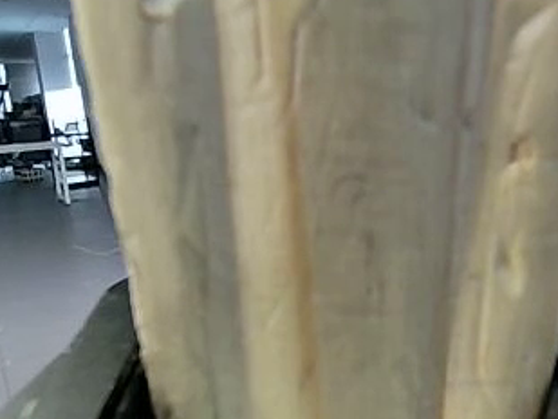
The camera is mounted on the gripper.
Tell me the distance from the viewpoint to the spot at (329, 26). 2 inches.
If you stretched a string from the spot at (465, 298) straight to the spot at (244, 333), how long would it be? 1 inch.
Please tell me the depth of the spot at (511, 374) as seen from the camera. 2 inches.
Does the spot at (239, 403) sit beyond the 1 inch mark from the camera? Yes.
